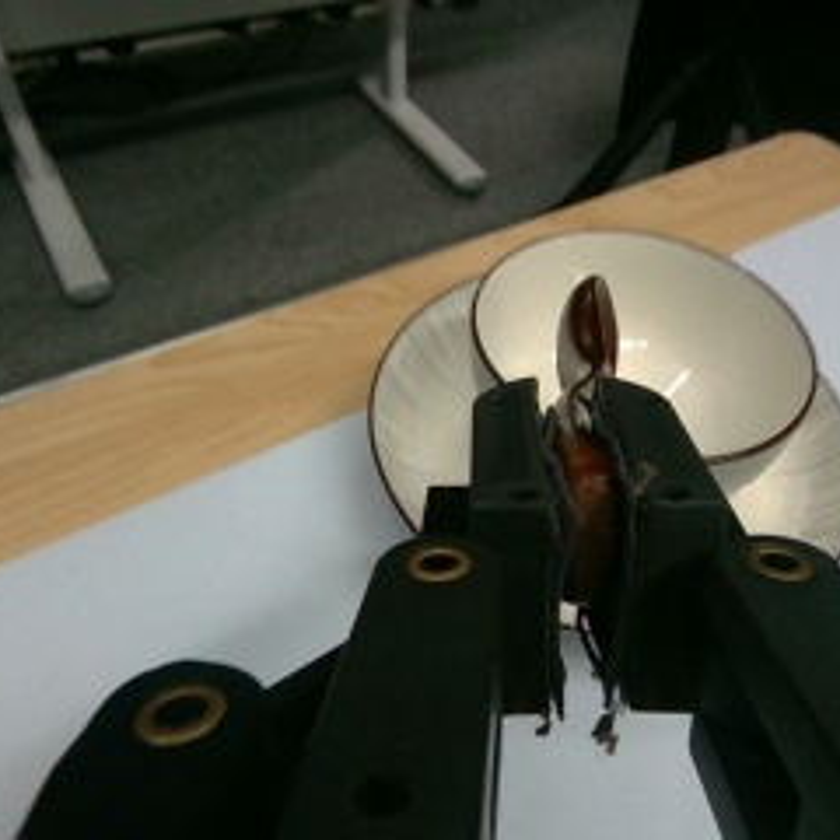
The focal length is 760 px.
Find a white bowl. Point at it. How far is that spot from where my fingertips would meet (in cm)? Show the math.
Where the fingertips would meet: at (562, 464), depth ≈ 11.2 cm
White bowl: at (712, 337), depth ≈ 28.4 cm
Forward = object depth - fingertip depth = 28.4 - 11.2 = 17.2 cm
Right of the fingertips ≈ 7.3 cm
Down from the fingertips ≈ -3.7 cm
Distance = √(forward² + right² + down²) = √(17.2² + 7.3² + (-3.7)²) = 19.0 cm
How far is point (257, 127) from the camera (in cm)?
163.2
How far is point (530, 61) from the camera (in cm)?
195.7
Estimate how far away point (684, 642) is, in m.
0.08
